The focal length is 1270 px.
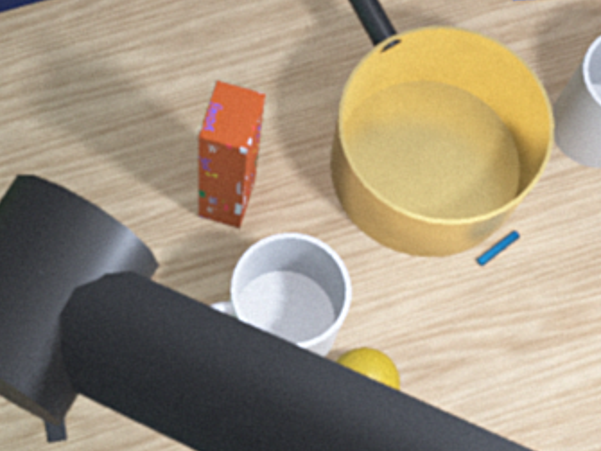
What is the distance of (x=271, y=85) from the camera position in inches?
44.69

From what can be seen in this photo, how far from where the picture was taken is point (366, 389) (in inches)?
21.15

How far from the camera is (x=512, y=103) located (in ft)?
3.62

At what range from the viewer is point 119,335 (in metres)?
0.55

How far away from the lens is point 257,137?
0.98 meters

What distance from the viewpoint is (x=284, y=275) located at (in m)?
1.07

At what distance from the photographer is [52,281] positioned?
552 mm

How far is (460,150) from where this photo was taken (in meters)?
1.12
